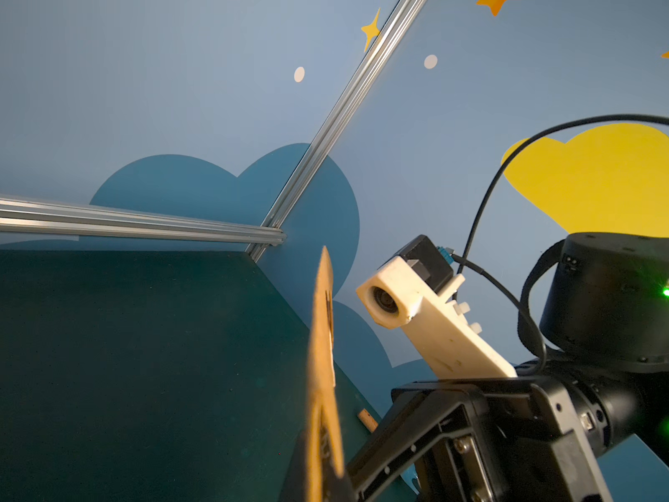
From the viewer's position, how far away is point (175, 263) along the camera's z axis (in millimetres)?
527

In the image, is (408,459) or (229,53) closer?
(408,459)

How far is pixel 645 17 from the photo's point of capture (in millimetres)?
490

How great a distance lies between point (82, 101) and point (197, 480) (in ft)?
1.443

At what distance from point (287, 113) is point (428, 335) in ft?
1.716

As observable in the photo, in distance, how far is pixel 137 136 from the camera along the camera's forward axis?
1.297 ft

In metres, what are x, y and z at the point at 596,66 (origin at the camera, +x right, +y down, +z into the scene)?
(0.421, -0.278, 0.511)

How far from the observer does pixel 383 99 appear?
644mm

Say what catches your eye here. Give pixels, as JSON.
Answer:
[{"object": "bag", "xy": [321, 347]}]

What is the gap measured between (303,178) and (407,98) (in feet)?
0.904

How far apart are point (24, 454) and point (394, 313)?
1.142ft

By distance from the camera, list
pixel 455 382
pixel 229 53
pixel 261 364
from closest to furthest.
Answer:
pixel 455 382 < pixel 229 53 < pixel 261 364

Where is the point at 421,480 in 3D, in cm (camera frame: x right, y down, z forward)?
(4.6, 11.5, 14.5)

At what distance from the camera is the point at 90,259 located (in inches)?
16.09

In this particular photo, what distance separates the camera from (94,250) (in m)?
0.428

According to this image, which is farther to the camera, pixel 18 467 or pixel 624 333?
pixel 18 467

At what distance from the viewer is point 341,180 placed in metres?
0.684

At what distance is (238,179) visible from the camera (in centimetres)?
58.4
